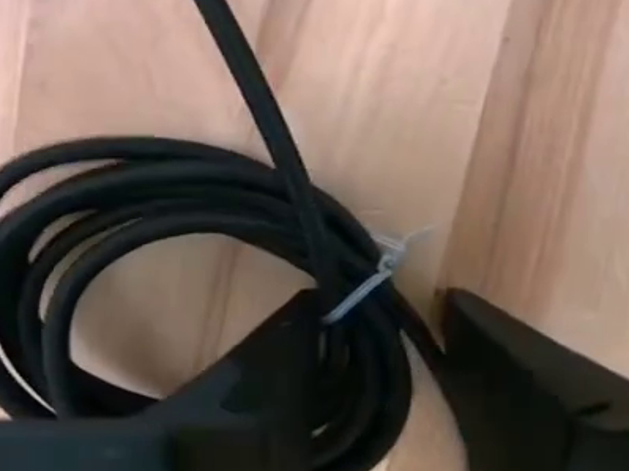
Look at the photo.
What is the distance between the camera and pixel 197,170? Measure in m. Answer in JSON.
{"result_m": 0.098}
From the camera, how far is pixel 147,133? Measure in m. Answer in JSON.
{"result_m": 0.104}
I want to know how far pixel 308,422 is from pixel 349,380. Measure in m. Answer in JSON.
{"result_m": 0.017}
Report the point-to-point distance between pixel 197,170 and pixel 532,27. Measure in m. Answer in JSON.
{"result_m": 0.070}
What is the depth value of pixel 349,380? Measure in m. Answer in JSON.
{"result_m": 0.105}
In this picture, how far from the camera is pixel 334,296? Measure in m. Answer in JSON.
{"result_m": 0.099}
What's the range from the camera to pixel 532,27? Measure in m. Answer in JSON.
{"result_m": 0.095}
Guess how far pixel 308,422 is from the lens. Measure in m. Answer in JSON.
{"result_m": 0.090}
